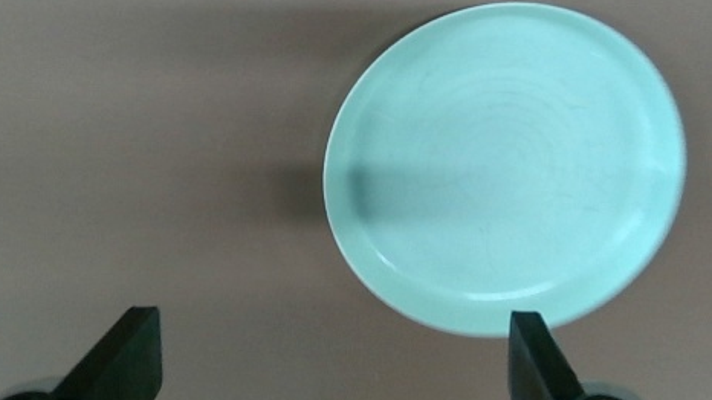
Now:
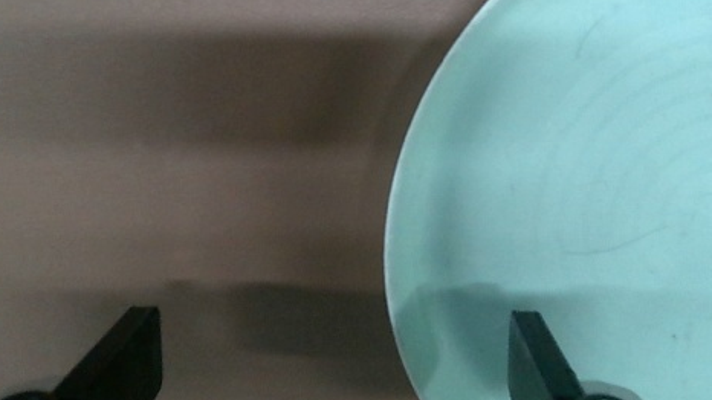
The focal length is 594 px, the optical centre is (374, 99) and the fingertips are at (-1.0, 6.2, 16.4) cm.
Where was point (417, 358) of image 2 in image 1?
[334, 205]
